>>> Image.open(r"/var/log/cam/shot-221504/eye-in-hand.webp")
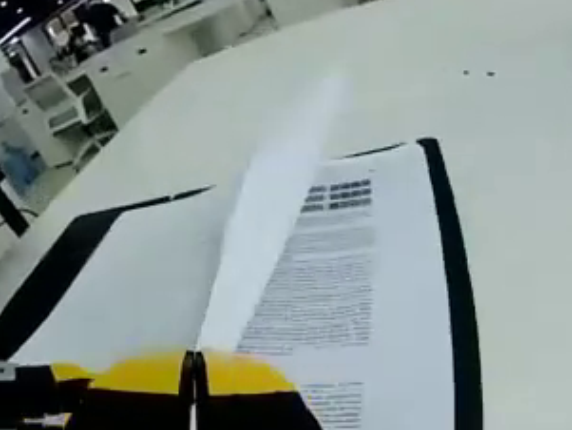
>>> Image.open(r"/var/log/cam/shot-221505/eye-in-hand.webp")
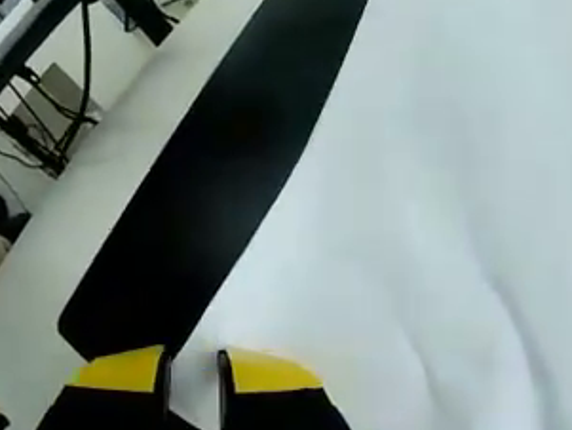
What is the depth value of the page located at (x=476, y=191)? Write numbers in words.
Thirteen centimetres

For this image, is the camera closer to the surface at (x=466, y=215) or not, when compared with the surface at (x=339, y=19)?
Yes

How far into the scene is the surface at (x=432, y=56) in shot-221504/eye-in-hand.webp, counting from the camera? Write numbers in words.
Fifty-one centimetres

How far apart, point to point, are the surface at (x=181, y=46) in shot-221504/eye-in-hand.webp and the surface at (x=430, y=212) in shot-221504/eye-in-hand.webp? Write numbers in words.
Two hundred seventy centimetres

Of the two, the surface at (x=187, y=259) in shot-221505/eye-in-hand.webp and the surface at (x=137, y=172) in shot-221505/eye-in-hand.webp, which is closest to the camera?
The surface at (x=187, y=259) in shot-221505/eye-in-hand.webp

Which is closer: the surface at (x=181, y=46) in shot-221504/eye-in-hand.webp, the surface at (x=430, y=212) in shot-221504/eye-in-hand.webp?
The surface at (x=430, y=212) in shot-221504/eye-in-hand.webp

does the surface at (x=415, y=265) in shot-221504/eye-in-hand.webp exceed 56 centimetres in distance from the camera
No

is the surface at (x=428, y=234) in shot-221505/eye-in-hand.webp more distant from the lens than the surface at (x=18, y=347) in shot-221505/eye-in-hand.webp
No

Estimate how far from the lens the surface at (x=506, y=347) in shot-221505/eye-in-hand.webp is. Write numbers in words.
Nine centimetres

